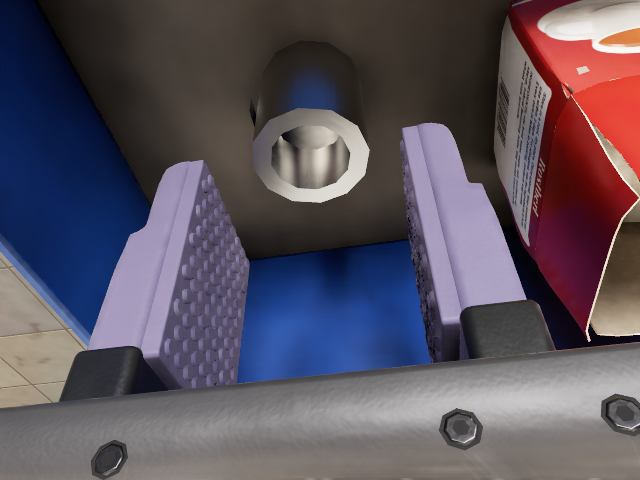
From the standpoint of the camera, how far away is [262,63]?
0.164 metres

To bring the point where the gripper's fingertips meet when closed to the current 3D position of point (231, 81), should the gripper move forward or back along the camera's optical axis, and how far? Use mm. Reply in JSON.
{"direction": "forward", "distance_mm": 37}

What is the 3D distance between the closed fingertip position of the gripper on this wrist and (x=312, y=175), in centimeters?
2.7

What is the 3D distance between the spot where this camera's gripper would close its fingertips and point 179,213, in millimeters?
36

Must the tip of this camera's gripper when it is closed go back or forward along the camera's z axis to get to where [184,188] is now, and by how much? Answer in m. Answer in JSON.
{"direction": "back", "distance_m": 0.017}

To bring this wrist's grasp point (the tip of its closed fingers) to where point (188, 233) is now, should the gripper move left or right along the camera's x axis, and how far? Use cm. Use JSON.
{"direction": "left", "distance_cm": 2.5}

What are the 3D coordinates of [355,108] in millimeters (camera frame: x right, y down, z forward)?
(10, -36, 142)

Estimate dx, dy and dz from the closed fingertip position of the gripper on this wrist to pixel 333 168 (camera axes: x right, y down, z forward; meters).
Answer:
(0.005, -0.012, 0.024)

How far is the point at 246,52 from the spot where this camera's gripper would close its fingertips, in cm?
6.1

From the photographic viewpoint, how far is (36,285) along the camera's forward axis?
0.137 meters

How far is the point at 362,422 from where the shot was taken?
0.063 meters

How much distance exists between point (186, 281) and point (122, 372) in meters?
0.023

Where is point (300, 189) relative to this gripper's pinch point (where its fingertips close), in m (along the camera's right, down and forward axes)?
(-0.005, -0.006, 0.021)

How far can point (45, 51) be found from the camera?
152 millimetres

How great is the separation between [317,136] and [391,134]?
0.034 m

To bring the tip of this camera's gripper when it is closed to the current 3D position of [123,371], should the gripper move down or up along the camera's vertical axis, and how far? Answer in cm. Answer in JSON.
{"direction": "down", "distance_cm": 2.9}

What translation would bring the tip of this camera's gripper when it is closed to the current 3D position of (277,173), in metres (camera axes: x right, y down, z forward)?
(-0.011, -0.010, 0.017)

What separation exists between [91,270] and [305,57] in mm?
91

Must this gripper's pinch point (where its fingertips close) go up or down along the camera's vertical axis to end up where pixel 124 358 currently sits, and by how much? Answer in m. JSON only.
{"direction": "down", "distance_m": 0.028}

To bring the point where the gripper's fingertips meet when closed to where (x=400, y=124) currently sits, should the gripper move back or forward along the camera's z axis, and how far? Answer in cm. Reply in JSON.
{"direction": "forward", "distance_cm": 4.9}
